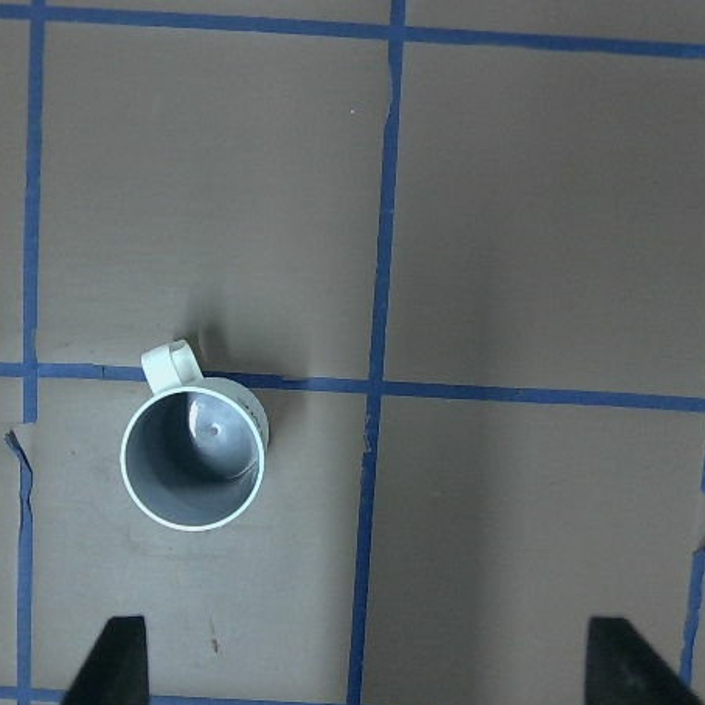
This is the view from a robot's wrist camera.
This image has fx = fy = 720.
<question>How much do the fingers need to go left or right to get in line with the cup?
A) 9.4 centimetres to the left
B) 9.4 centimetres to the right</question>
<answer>A</answer>
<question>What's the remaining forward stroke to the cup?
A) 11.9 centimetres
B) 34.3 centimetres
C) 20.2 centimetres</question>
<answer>B</answer>
